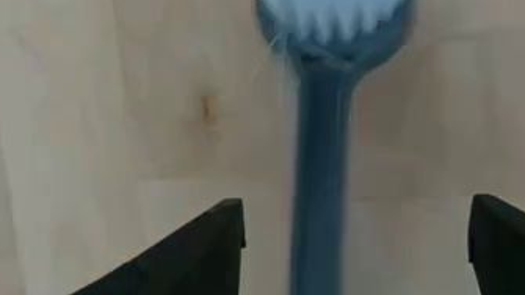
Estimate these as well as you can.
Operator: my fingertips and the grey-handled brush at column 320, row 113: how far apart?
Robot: Approximately 1.6 inches.
